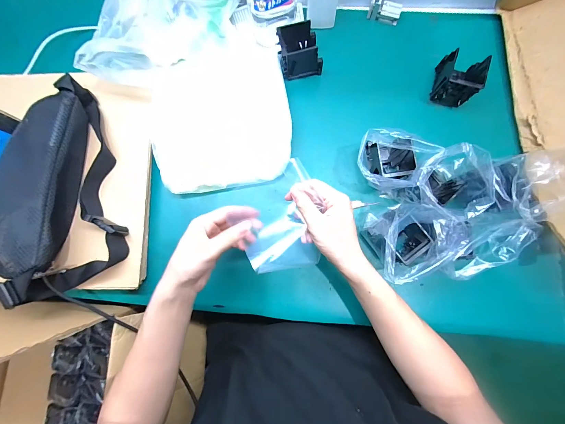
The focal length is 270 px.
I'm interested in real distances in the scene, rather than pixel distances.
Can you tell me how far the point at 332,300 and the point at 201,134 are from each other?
37.8 cm

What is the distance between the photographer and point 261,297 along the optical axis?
17.66 inches

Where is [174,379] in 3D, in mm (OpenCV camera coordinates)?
(-146, 226, 359)

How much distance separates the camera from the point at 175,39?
453 millimetres

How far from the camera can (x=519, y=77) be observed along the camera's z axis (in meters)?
0.477

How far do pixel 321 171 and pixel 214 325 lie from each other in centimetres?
37.4

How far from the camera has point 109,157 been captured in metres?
0.442

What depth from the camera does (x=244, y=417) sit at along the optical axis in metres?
0.280

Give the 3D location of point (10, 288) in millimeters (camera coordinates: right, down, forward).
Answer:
(-351, 98, 342)

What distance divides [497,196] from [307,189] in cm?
29.0

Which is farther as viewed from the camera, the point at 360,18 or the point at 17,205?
the point at 360,18

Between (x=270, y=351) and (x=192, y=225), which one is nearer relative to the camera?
(x=192, y=225)

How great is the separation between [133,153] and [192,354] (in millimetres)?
410

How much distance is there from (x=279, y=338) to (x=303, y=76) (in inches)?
18.30

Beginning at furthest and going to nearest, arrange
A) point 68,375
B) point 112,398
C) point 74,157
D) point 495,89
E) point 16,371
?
point 16,371, point 68,375, point 495,89, point 74,157, point 112,398

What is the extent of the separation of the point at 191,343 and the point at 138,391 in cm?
23.0

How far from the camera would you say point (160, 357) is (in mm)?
338

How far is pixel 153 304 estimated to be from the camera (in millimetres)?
333

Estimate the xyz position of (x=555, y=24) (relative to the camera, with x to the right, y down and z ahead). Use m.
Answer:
(0.475, -0.325, 0.462)

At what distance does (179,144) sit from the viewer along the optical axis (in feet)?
1.553

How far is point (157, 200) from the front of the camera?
47.7 cm

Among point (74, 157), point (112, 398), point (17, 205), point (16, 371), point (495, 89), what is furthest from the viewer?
point (16, 371)
